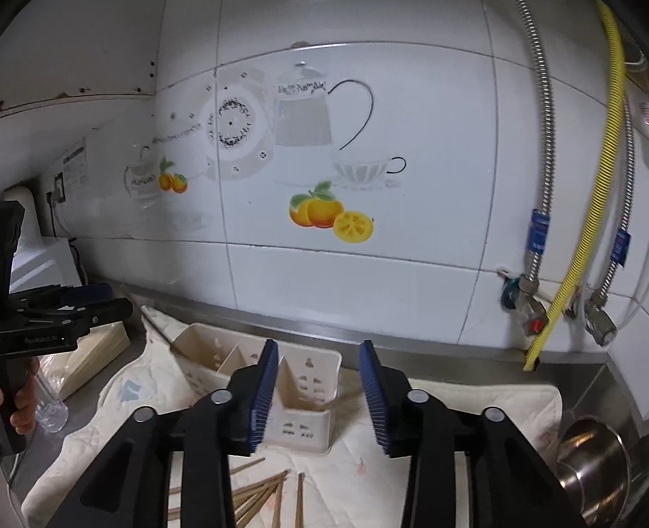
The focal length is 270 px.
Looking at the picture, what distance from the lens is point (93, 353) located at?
1.172ft

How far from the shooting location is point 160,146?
0.321 m

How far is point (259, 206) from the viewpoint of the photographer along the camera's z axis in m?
0.321

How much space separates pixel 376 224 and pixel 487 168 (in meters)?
0.142

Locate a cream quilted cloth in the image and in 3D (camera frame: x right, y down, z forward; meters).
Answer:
[500, 398], at (0.256, 0.187, 0.284)

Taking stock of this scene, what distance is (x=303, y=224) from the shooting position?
1.032 feet

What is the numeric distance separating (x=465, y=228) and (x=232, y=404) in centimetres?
27.9

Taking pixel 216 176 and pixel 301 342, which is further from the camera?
pixel 301 342

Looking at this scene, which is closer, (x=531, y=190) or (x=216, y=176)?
(x=531, y=190)

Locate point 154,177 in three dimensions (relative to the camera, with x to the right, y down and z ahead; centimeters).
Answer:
(-26.9, -14.4, 34.6)

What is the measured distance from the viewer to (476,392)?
29.7cm

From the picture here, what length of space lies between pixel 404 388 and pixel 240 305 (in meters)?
0.348

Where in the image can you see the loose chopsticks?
(277, 509)

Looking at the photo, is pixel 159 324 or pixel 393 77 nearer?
pixel 393 77

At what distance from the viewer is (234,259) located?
36.3 cm

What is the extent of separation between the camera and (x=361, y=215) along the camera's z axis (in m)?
0.291

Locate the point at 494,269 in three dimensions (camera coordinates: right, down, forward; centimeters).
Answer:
(20.1, 0.3, 26.8)

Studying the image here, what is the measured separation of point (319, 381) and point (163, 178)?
0.369m

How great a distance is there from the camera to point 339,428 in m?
0.317
